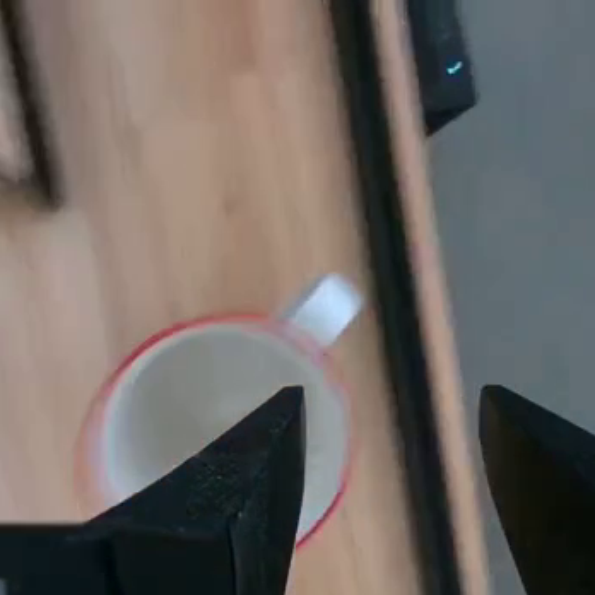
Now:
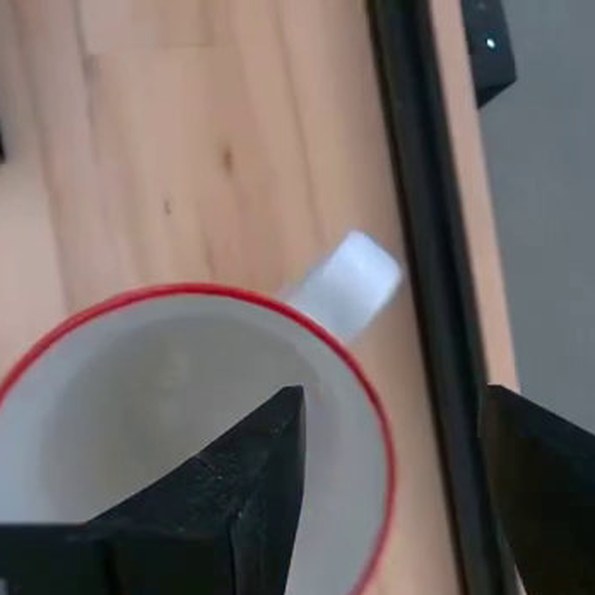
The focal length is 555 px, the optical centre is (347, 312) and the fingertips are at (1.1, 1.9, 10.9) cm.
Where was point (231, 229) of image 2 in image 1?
[233, 259]
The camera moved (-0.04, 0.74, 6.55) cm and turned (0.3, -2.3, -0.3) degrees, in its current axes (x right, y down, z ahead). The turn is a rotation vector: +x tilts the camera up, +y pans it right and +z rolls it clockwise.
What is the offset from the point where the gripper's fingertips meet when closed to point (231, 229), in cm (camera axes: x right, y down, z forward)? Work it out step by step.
Match in image 1: (233, 259)
Lens distortion: small
Corrected for the turn = (233, 259) rotated by (-0.3, 2.3, 0.3) degrees = (256, 262)
Disparity in y = 262 − 229 = 33 px
Pixels from centre = 262 − 312 = -50 px
Depth = (focal length × move down − pixels from centre × move ahead) ÷ disparity = (555 × 0.74 − (-50) × 6.55) ÷ 33 = (410.7 − (-327.5)) ÷ 33 = 738.2 ÷ 33 = 22.4 cm
Right of the camera = (x − centre x) × depth ÷ focal length = (231 − 347) × 22.4 ÷ 555 = -4.7 cm
Down from the camera = (y − centre y) × depth ÷ focal length = (229 − 312) × 22.4 ÷ 555 = -3.3 cm
From the fingertips = (right, down, depth) − fingertips = (-4.7, -3.3, 22.4) − (1.1, 1.9, 10.9) = (-5.8, -5.2, 11.5) cm
Between the fingers? no
